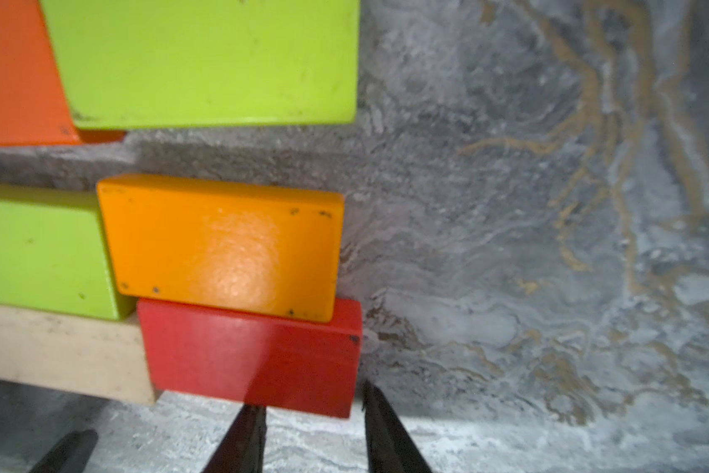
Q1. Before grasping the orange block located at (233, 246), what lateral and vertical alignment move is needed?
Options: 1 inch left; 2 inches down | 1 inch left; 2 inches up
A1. 1 inch left; 2 inches up

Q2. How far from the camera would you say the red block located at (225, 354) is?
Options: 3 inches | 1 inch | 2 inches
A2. 3 inches

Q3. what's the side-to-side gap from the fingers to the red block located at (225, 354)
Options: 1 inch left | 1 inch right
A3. 1 inch left

